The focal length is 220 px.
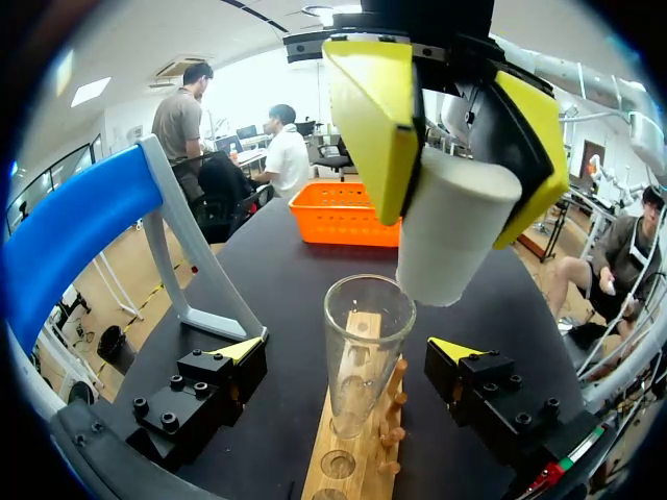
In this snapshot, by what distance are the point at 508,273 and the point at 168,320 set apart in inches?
25.45

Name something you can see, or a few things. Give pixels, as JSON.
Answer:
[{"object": "white cylindrical stopper", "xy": [455, 224]}]

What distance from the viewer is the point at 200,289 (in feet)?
1.142

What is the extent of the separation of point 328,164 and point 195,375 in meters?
2.768

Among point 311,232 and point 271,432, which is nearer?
point 271,432

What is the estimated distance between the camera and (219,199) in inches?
41.92

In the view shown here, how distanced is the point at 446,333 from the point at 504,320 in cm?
11.4

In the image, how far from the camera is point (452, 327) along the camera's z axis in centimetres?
27.6

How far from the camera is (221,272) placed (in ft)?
0.687

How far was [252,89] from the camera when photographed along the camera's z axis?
12.427 feet

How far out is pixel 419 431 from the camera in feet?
0.551

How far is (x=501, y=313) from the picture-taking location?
285mm

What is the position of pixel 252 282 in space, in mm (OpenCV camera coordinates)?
(-159, 39, 362)

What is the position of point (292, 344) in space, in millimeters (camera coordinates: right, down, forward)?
(-67, 108, 267)

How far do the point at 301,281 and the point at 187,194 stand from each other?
3.933 feet

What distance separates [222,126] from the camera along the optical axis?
8.164 feet

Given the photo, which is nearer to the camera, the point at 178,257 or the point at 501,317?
the point at 501,317
